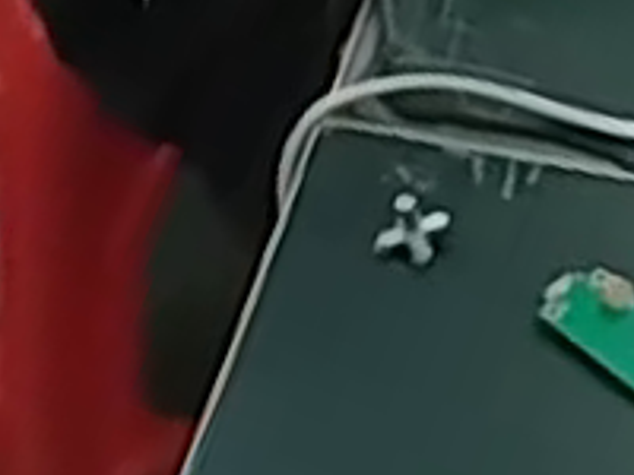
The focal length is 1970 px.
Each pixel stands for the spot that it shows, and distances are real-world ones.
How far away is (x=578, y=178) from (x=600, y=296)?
43 millimetres

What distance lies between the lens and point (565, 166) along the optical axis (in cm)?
43.0

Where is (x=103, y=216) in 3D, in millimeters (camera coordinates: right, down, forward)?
(-116, -11, 1084)

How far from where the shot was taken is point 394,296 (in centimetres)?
40.6

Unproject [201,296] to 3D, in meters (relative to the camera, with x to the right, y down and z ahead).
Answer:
(-0.061, 0.031, 1.058)

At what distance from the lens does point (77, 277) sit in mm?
1122

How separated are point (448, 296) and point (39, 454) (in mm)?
823

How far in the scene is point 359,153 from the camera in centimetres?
43.3

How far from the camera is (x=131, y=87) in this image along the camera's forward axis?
3.209 feet

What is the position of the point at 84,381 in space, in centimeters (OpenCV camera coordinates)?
(-13.3, 8.2, 114.9)

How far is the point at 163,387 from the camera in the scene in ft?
3.65

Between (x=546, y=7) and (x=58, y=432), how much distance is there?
2.497 ft

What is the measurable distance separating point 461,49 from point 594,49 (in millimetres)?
31

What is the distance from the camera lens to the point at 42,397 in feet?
3.86

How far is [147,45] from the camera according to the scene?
94.9 cm

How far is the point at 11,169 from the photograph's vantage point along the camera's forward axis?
1141 mm
